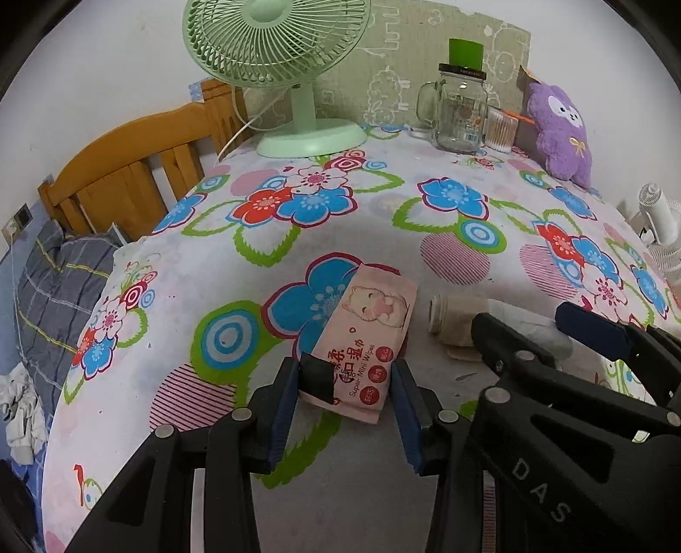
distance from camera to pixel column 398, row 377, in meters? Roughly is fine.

roughly 0.10 m

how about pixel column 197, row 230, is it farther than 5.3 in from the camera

yes

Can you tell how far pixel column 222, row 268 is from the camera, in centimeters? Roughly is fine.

roughly 19 cm

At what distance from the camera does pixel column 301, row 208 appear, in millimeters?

roughly 235 mm

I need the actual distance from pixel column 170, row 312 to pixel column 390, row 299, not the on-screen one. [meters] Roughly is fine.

roughly 0.15 m

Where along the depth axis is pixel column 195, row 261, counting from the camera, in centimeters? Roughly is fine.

roughly 19 cm

